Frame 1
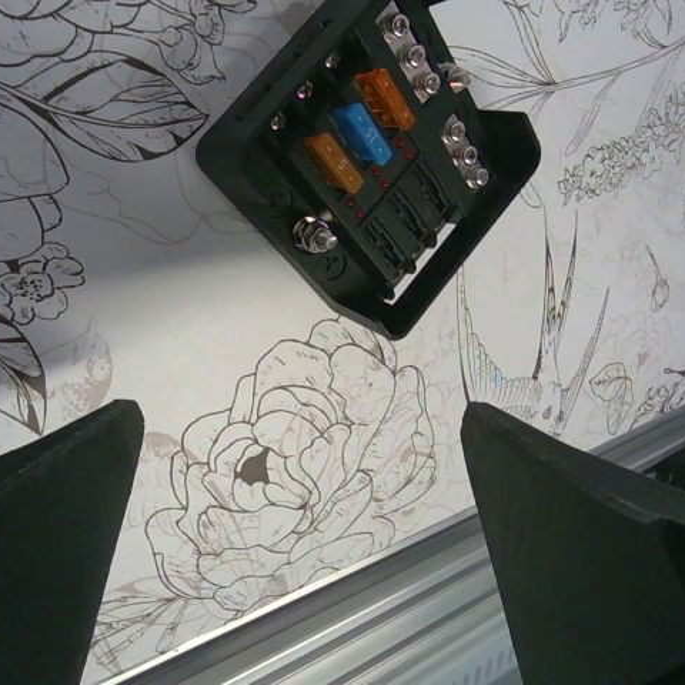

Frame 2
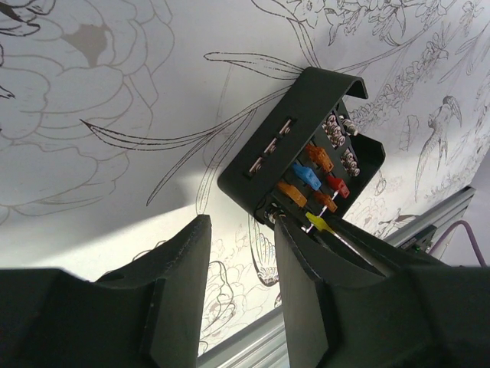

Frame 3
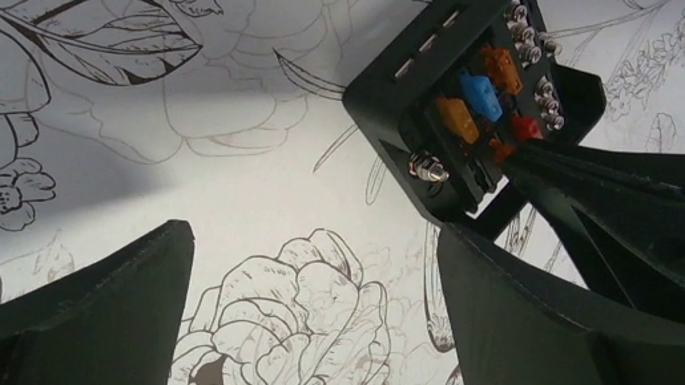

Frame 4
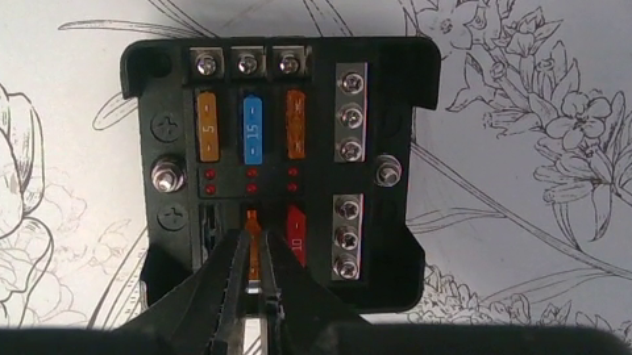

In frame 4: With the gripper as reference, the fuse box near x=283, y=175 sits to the right.
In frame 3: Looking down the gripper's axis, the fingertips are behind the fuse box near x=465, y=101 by 2 inches.
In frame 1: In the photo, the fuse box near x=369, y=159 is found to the right of the gripper.
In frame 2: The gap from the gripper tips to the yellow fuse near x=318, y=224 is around 2 inches.
